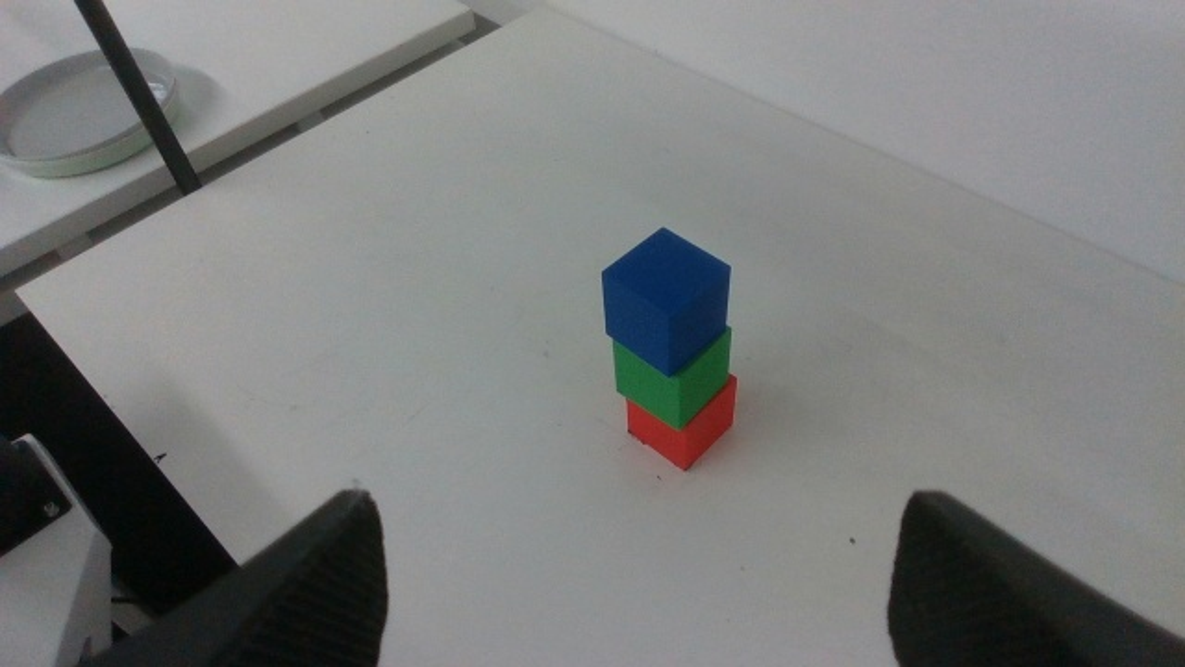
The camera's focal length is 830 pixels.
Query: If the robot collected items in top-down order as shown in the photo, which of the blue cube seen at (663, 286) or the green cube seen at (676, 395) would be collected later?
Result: the green cube
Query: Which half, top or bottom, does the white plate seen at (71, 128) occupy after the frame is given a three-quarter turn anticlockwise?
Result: top
